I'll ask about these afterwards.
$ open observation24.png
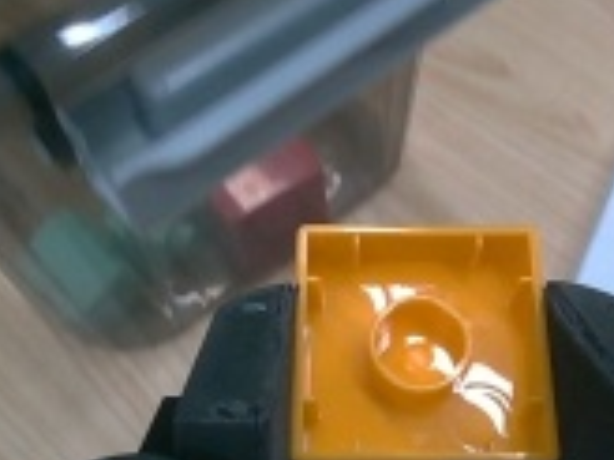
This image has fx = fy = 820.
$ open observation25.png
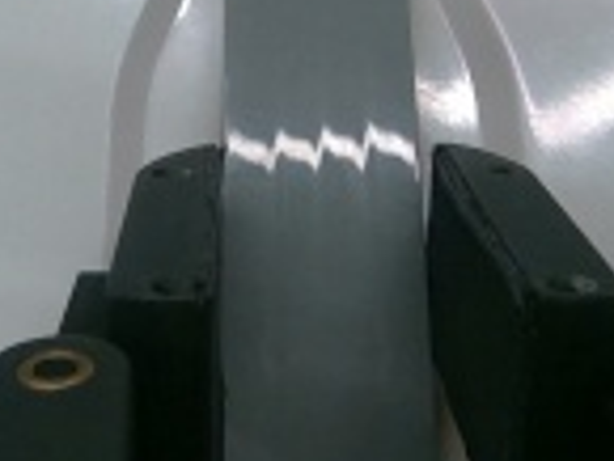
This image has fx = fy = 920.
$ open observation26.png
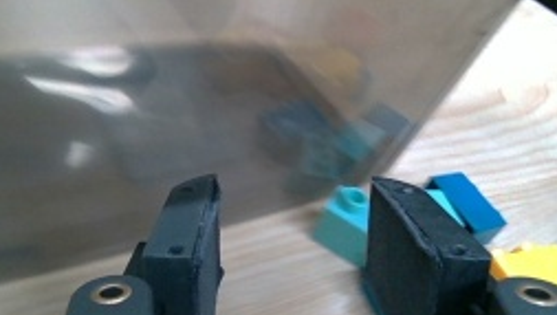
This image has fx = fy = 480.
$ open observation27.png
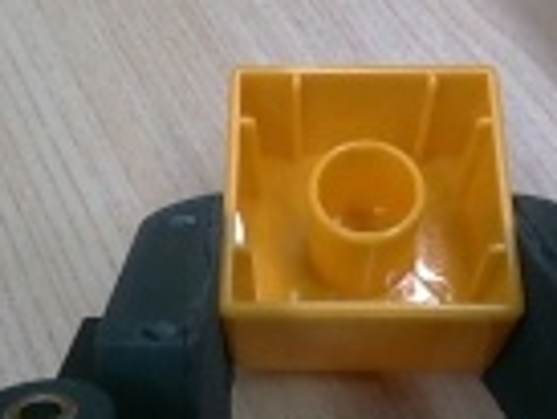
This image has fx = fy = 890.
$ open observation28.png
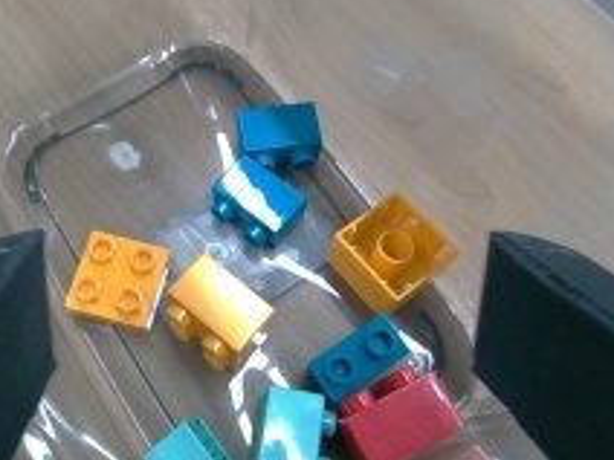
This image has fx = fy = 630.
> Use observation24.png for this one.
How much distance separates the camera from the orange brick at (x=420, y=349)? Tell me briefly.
The orange brick at (x=420, y=349) sits 9.7 cm from the camera.
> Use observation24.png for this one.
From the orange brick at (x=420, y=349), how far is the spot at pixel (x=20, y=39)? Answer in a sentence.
The distance from the orange brick at (x=420, y=349) to the spot at pixel (x=20, y=39) is 8.1 cm.
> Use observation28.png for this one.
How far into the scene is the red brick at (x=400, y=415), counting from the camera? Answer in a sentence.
From where the picture was taken, the red brick at (x=400, y=415) is about 19.6 cm away.
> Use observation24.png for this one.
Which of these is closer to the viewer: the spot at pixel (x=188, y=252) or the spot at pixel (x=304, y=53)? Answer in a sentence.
Out of the spot at pixel (x=188, y=252) and the spot at pixel (x=304, y=53), closest to the camera is the spot at pixel (x=304, y=53).
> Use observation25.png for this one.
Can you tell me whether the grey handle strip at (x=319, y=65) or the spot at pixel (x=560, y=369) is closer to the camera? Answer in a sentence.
From the camera's viewpoint, the closer of the grey handle strip at (x=319, y=65) and the spot at pixel (x=560, y=369) is the spot at pixel (x=560, y=369).
